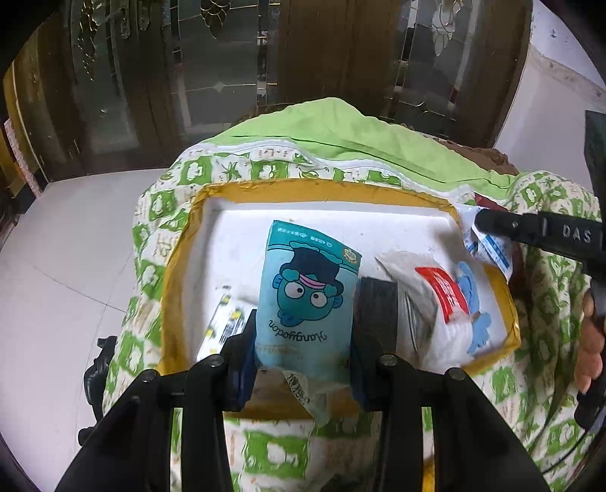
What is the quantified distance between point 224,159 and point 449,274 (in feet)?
0.951

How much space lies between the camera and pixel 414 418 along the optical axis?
0.047 meters

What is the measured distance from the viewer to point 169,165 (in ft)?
3.550

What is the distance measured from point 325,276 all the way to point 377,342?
0.124ft

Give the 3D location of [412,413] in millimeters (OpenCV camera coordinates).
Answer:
(32, 46, 50)

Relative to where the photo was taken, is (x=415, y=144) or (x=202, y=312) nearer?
(x=202, y=312)

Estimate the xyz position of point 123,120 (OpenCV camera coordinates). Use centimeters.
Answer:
(-97.9, -73.4, 82.6)

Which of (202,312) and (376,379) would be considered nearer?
(376,379)

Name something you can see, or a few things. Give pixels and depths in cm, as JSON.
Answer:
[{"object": "teal cartoon pouch", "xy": [307, 302], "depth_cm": 9.7}]

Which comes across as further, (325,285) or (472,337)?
(472,337)

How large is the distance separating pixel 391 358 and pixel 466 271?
0.165m

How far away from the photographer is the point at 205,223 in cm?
21.1

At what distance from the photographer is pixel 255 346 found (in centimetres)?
9.1

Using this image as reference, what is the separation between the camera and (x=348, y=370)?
0.091 m

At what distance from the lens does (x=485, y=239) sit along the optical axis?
0.145 meters

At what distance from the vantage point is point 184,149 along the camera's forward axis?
1007 millimetres

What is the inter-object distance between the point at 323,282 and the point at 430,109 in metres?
1.025

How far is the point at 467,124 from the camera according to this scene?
28.36 inches
